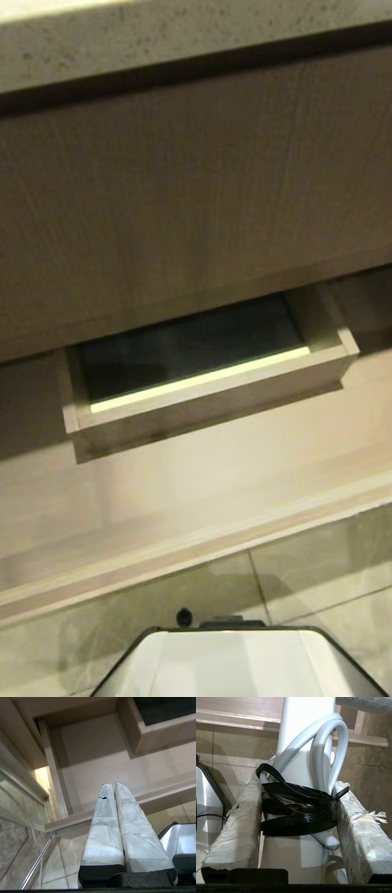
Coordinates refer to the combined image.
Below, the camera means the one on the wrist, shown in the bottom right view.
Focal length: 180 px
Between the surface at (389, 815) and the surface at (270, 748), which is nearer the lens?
The surface at (389, 815).

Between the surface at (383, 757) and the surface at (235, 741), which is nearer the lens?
The surface at (383, 757).

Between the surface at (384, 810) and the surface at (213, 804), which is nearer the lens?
The surface at (384, 810).

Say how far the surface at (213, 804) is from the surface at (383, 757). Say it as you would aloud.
Fifty-four centimetres.

